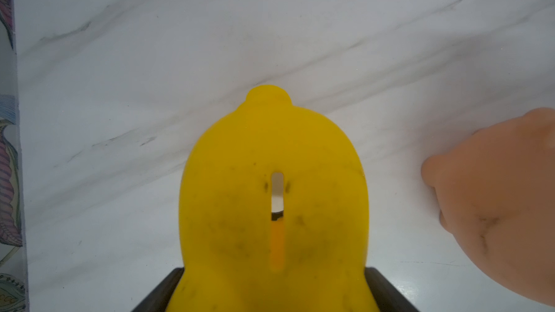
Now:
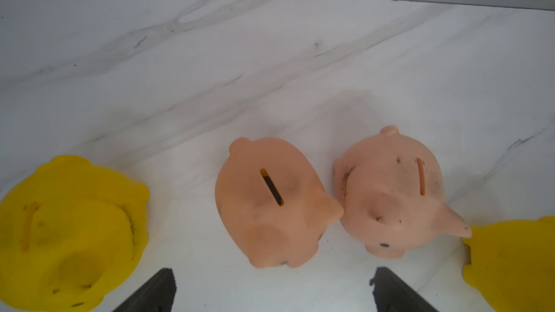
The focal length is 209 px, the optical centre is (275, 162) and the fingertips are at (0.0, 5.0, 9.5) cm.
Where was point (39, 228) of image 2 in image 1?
[298, 228]
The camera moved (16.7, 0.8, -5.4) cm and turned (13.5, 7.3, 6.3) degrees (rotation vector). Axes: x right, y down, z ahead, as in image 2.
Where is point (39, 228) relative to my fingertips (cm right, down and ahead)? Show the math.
Match in image 1: (298, 228)
Lens distortion: small
Corrected for the turn = (298, 228) rotated by (-13.5, -7.3, -6.3) degrees = (283, 285)
Parallax in x = 283 − 39 = 244 px
Pixels from centre = 283 − 275 = 8 px
Depth = (focal length × move right − pixels from centre × move ahead) ÷ parallax = (209 × 16.7 − 8 × (-5.4)) ÷ 244 = (3490.3 − (-43.2)) ÷ 244 = 3533.5 ÷ 244 = 14.5 cm
Right of the camera ≈ -16.5 cm
Down from the camera ≈ 4.3 cm
From the fingertips = (right, down, depth) − fingertips = (-16.5, 4.3, 14.5) − (0.0, 5.0, 9.5) = (-16.5, -0.7, 5.0) cm
Would closing now pinch that exact spot? no
